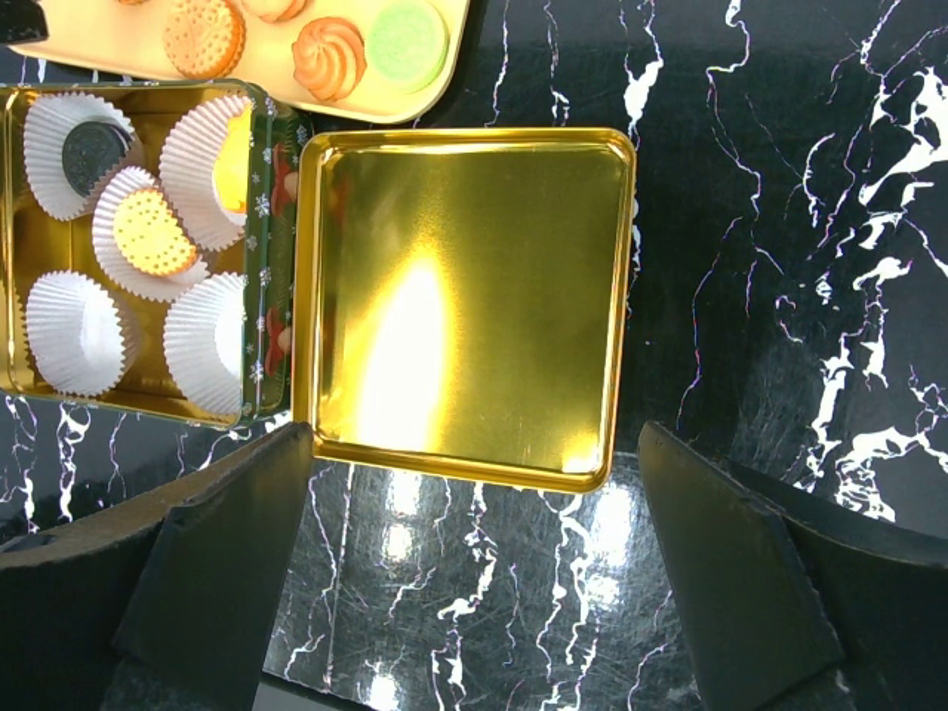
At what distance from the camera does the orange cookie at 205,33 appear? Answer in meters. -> 0.315 m
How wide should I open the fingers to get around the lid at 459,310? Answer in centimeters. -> 17.3 cm
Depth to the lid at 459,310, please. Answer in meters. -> 0.305 m
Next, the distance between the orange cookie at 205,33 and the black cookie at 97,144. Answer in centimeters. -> 9.2 cm
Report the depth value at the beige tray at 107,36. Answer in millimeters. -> 345 mm
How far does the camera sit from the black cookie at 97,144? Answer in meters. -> 0.334 m
